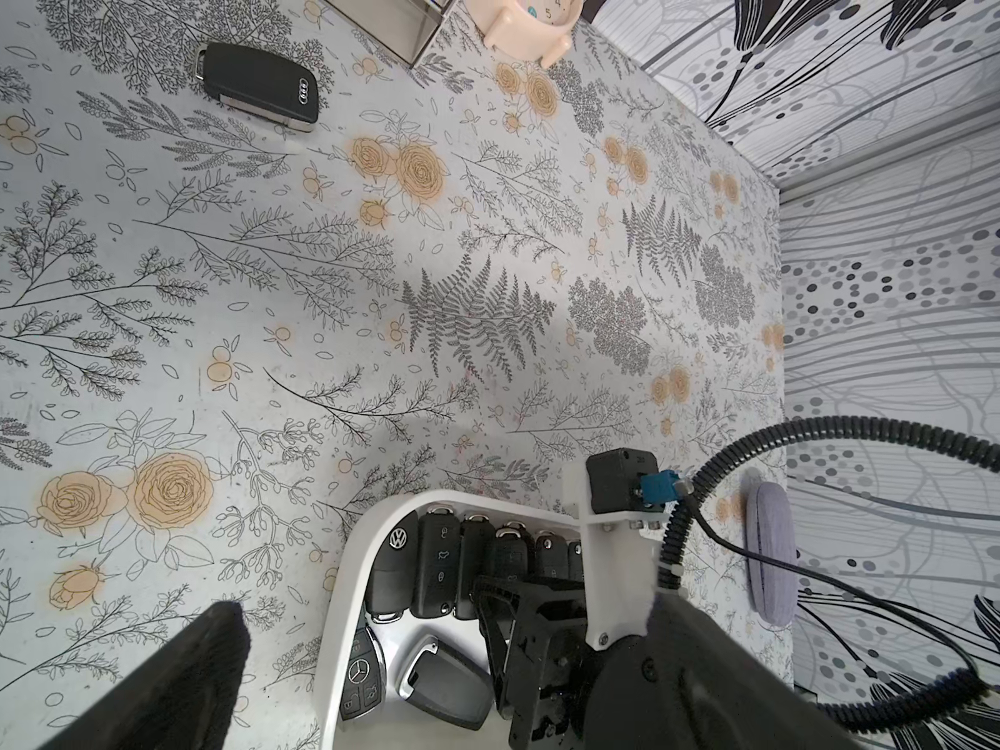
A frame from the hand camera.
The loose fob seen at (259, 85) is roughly 4cm across.
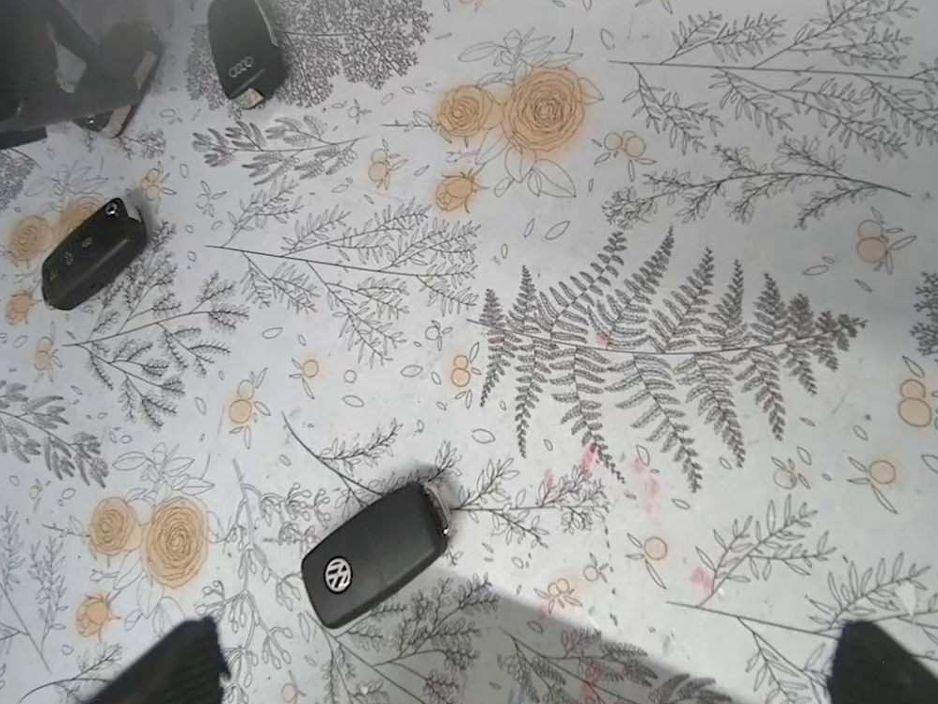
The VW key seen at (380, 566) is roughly 4cm across.
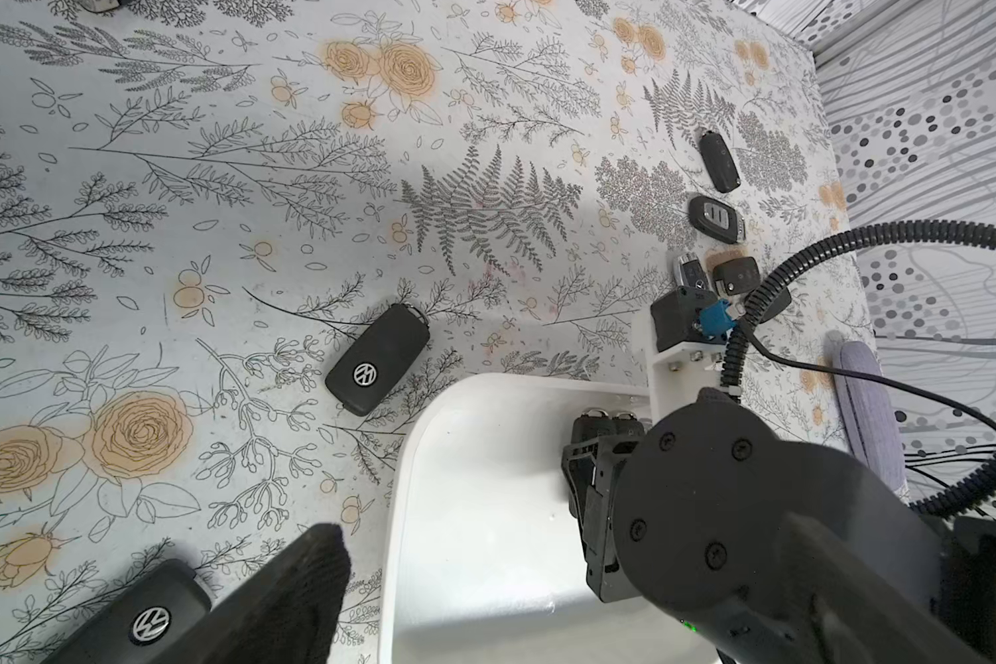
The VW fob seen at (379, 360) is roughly 3cm across.
